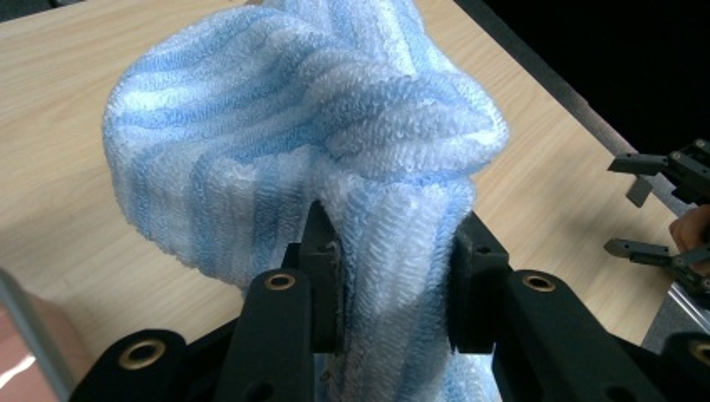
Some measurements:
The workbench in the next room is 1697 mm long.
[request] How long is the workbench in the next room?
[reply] The workbench in the next room is 1697 mm long.
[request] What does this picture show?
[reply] A black gripper is holding a fluffy blue and white striped cloth above a light wooden table.
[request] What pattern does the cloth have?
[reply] Blue and white stripes
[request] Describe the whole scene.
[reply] A soft, striped blue and white cloth is pinched between the black jaws of a gripper over a table with a light wood-grain surface. Part of another black gripper and a bit of a hand can be seen at the right edge. A pinkish object with a grey edge sits in the lower left corner, and the area beyond the table is dark.
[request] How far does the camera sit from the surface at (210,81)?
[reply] 10.9 cm
